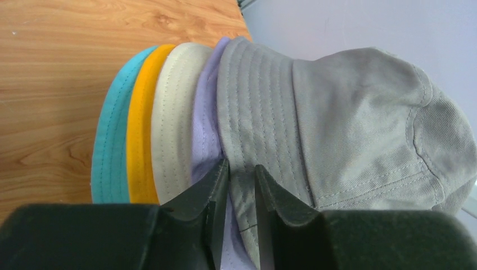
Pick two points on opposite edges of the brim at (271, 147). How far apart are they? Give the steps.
Physical size ≈ 4.4 cm
Endpoints: (225, 154), (300, 144)
Apparent size = √((300 - 225)² + (154 - 144)²) = 76 px
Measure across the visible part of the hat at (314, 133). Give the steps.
Physical size ≈ 13.8 cm
Endpoints: (227, 157), (448, 98)
Apparent size = √((448 - 227)² + (157 - 98)²) = 229 px
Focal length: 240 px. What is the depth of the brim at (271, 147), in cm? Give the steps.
Distance = focal length × physical size / apparent size = 240 × 4.4 / 76 = 13.9 cm
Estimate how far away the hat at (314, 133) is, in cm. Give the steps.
Distance = focal length × physical size / apparent size = 240 × 13.8 / 229 = 14.5 cm
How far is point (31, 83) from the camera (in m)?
0.239
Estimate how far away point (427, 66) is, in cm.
62.8
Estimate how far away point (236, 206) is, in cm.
13.7
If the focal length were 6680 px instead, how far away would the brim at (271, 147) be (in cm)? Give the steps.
Distance = focal length × physical size / apparent size = 6680 × 4.4 / 76 = 386.7 cm
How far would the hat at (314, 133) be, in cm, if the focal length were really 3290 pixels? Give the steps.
Distance = focal length × physical size / apparent size = 3290 × 13.8 / 229 = 198.3 cm
